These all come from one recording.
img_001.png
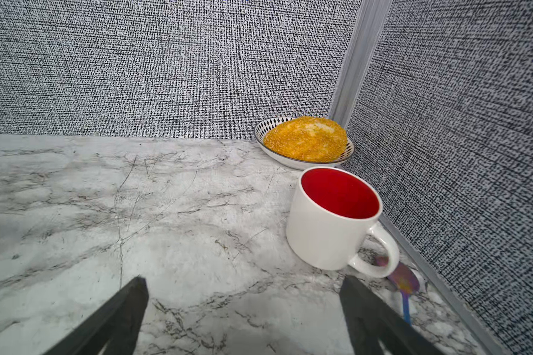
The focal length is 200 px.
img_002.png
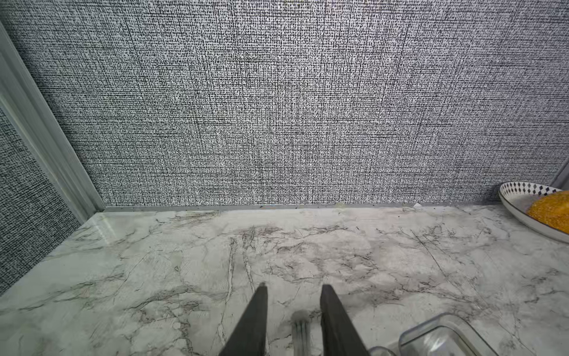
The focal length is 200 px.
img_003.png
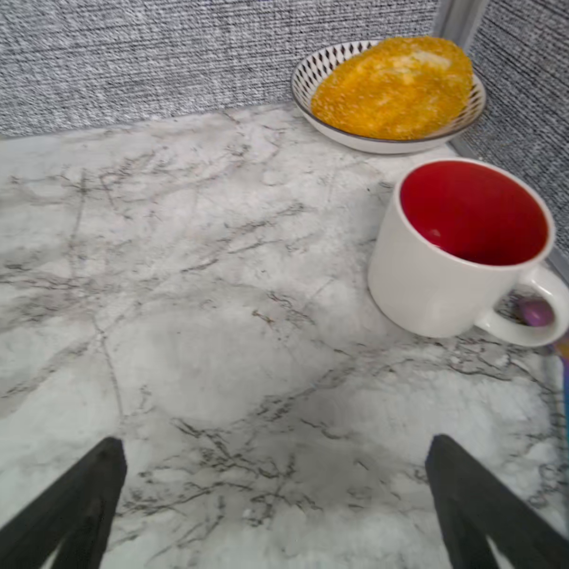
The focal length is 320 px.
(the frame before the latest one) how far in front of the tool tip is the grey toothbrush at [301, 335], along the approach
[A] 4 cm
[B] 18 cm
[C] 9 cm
C

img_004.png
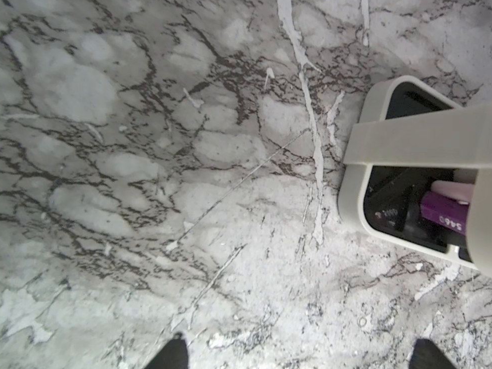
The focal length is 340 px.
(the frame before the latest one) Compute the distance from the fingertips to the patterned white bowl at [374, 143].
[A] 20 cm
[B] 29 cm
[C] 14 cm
B

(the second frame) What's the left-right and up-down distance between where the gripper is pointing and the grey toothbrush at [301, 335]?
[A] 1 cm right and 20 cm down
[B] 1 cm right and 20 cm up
A

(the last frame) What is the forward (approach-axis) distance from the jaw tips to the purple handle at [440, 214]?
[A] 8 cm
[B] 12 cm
A

